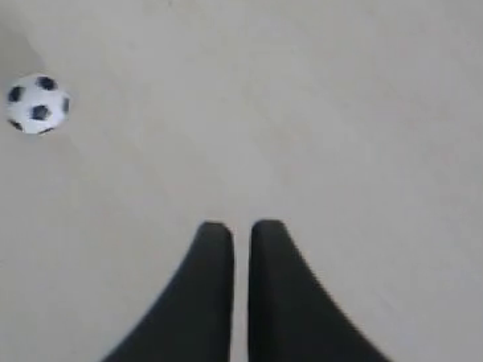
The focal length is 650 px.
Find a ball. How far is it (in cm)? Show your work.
Pixel: (39, 102)
Endpoints: (8, 104), (69, 104)
Size in pixels = 69 − 8 = 61 px
Real size ≈ 3.6 cm
Depth = focal length × real size / size in pixels = 650 × 3.6 / 61 = 38.4 cm
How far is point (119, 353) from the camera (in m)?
0.075
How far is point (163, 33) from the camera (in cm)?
41.9
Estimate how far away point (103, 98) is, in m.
0.403
